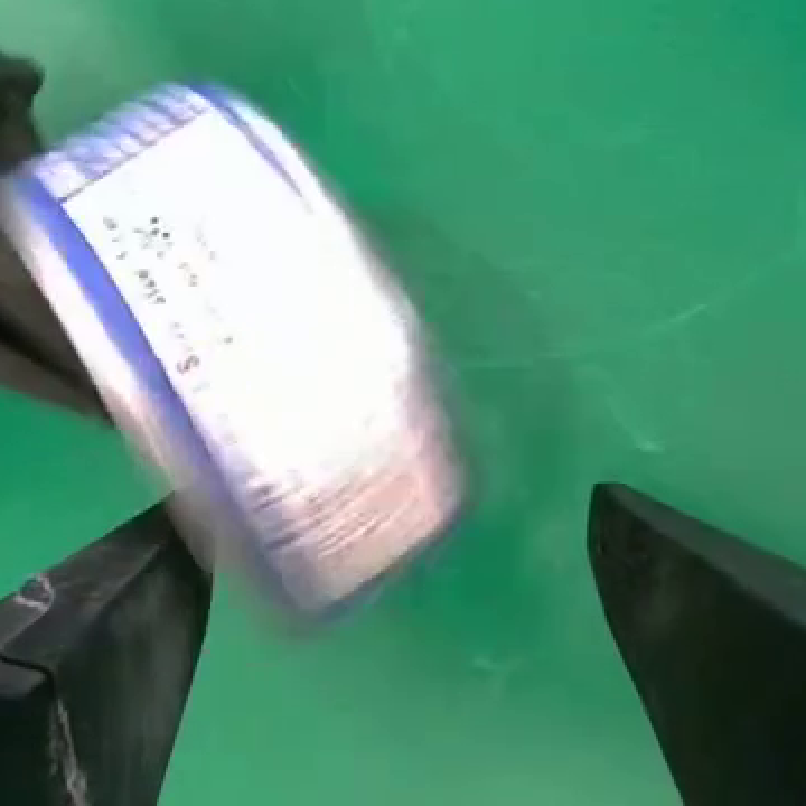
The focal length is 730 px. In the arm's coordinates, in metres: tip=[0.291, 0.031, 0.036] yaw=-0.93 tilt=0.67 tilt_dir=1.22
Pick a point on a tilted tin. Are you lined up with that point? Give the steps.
Tilted tin: at (242, 336)
Going straight down, the gripper lands at: (421, 522)
Error right in the image: about -0.015 m
Error up in the image: about 0.024 m
Image right, in the arm's axes = (cos(yaw), sin(yaw)) = (cos(-0.93), sin(-0.93)) = (0.598, -0.802)
Image up, in the arm's axes = (-sin(yaw), cos(yaw)) = (0.802, 0.598)
Move = error right * image right + error up * image up = -0.015 * (0.598, -0.802) + 0.024 * (0.802, 0.598) = (0.010, 0.026) m
Target = tip + move = (0.291, 0.031) + (0.010, 0.026) = (0.301, 0.057) m
Length of the move = sqrt(0.010^2 + 0.026^2) = 0.028 m
Lined up (within 0.02 m)? 0.028 >= 0.02, so no
